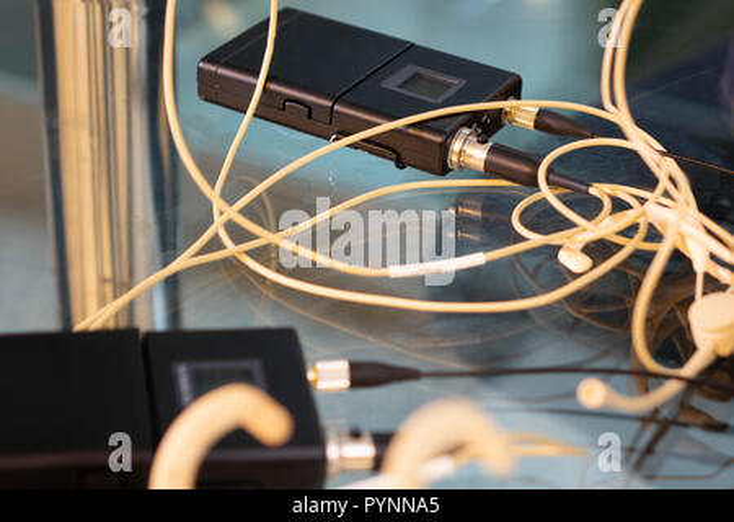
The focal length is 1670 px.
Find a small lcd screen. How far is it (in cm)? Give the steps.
Pixel: (214, 376)
Endpoints: (176, 382), (261, 369)
Size in pixels = √((261 − 176)² + (382 − 369)²) = 86 px
True size ≈ 1.9 cm
Depth = focal length × true size / size in pixels = 1670 × 1.9 / 86 = 36.9 cm
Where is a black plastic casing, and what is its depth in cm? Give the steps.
Pixel: (354, 87)
Endpoints: (201, 61), (517, 97)
Size in pixels = √((517 − 201)² + (97 − 61)²) = 318 px
True size ≈ 8.9 cm
Depth = focal length × true size / size in pixels = 1670 × 8.9 / 318 = 46.7 cm
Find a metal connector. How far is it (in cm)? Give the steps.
Pixel: (349, 452)
Endpoints: (327, 454), (375, 449)
Size in pixels = √((375 − 327)² + (454 − 449)²) = 48 px
True size ≈ 1.1 cm
Depth = focal length × true size / size in pixels = 1670 × 1.1 / 48 = 38.3 cm
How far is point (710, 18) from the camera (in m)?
0.54
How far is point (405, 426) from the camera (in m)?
0.37
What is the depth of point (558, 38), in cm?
52.5
